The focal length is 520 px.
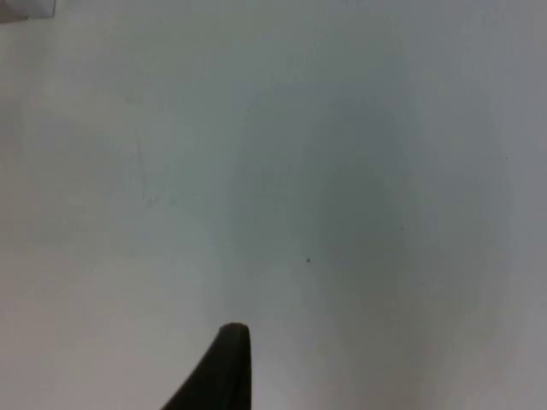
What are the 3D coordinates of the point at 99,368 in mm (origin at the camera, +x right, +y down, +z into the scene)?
(-106, 91, 321)

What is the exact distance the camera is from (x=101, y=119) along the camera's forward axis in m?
0.36

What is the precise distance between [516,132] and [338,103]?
117mm

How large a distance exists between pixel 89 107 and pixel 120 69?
3.4 cm

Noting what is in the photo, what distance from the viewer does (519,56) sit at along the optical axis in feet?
1.17

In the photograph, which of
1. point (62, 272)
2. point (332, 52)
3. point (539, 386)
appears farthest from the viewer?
point (332, 52)

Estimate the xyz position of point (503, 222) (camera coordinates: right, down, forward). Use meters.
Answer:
(0.145, 0.002, 0.329)

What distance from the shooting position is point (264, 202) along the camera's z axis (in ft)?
1.12

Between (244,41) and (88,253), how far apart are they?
18.1cm

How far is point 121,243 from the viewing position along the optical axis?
0.34 meters

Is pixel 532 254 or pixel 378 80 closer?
pixel 532 254

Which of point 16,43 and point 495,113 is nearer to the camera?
point 495,113

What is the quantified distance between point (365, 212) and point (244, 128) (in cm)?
9.9

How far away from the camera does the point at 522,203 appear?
332mm

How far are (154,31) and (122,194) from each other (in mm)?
122

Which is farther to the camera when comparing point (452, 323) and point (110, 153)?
point (110, 153)

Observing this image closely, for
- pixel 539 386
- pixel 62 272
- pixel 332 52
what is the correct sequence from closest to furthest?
1. pixel 539 386
2. pixel 62 272
3. pixel 332 52

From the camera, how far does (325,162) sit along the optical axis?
1.131 feet

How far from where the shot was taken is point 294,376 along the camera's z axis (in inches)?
12.34

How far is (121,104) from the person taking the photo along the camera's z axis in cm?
36.2

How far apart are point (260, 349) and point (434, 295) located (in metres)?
0.11

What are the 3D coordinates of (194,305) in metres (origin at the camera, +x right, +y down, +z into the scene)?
(-0.049, 0.054, 0.327)

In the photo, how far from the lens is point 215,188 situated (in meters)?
0.34
